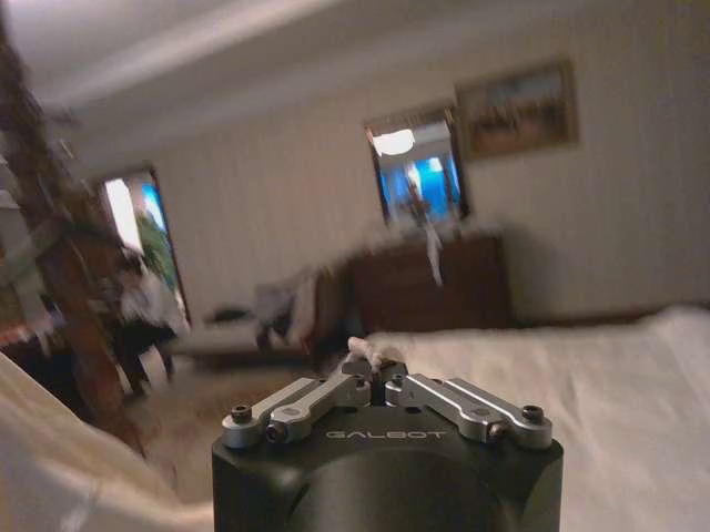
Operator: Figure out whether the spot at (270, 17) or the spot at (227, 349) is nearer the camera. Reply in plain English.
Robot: Of the two, the spot at (227, 349) and the spot at (270, 17), the one nearest the camera is the spot at (270, 17).
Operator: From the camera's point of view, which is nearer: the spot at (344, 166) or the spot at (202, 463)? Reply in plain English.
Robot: Of the spot at (344, 166) and the spot at (202, 463), the lower depth value goes to the spot at (202, 463).
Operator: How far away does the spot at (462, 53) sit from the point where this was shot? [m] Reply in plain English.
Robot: Looking through the camera, the spot at (462, 53) is about 3.37 m away.
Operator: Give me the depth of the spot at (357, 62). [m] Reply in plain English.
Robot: Relative to the camera, the spot at (357, 62) sits at a depth of 3.66 m.
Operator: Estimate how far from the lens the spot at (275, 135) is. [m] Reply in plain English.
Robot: The range from the camera to the spot at (275, 135) is 4.05 m.
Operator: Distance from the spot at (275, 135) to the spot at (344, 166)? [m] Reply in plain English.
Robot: In the real scene, the spot at (344, 166) and the spot at (275, 135) are separated by 0.75 m, point to point.
